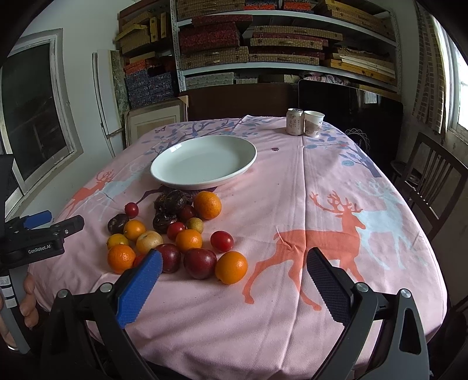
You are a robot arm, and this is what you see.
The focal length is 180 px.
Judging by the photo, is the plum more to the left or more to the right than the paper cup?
left
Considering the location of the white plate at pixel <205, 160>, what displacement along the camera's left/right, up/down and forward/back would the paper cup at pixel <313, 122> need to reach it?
left 13.4 inches, down 6.2 inches, back 2.8 inches
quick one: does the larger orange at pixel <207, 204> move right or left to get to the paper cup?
right
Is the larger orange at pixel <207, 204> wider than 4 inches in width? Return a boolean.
false
